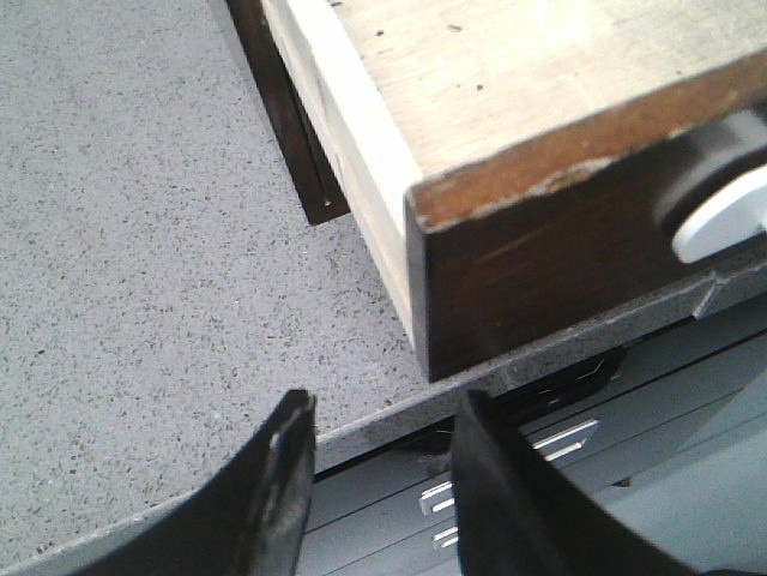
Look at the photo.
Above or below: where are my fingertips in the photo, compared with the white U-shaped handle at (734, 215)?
Below.
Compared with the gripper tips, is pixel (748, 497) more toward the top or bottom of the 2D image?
Bottom.
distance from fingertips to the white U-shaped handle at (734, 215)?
7.8 centimetres.
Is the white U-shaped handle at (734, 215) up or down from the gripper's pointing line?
Up.
